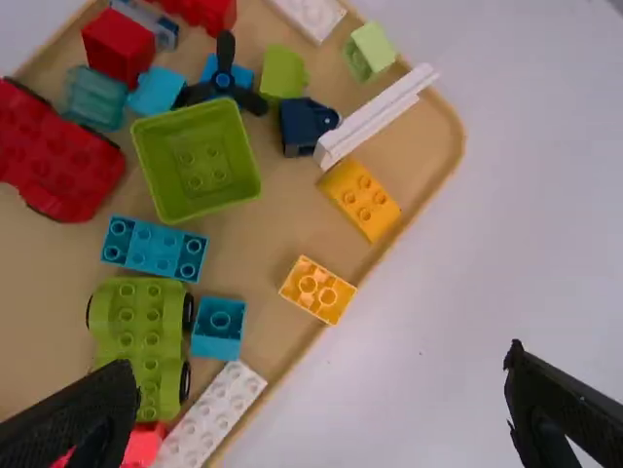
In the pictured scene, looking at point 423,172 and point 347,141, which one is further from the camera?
point 423,172

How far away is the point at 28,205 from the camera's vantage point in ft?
0.75

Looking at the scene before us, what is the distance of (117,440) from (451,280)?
0.892ft

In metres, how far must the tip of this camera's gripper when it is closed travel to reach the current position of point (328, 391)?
0.22

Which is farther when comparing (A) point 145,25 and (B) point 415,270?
(B) point 415,270

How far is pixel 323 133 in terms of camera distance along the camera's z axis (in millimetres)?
251

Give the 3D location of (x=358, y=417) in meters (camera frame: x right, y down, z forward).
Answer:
(0.031, 0.142, 0.298)

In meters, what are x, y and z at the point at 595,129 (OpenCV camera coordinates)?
(0.243, -0.096, 0.332)

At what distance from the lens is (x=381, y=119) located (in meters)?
0.26

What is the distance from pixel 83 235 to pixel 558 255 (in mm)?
375

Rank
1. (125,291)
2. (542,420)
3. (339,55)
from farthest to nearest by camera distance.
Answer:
(339,55)
(125,291)
(542,420)

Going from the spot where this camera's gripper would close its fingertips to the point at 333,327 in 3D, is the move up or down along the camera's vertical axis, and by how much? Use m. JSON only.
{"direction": "down", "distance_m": 0.034}

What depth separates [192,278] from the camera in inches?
9.98

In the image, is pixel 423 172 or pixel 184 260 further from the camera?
pixel 423 172

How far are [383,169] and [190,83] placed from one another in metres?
0.15

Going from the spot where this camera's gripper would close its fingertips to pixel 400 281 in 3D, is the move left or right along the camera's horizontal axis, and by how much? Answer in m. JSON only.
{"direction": "right", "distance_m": 0.063}

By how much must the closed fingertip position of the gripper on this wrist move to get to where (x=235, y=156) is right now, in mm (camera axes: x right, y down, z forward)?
(-55, -87, 151)

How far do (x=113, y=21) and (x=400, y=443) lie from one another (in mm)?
366

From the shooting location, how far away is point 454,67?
1.010 feet

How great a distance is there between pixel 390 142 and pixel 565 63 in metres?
0.18

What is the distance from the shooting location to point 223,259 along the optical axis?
27.5 centimetres

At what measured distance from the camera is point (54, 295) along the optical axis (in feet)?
0.84

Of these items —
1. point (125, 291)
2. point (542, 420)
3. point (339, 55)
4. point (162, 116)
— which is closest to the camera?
point (542, 420)

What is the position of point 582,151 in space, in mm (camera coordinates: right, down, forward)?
(230, -75, 330)

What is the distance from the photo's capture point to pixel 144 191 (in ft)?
0.87

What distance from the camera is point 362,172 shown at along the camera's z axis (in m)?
0.27

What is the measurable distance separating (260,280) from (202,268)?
0.04m
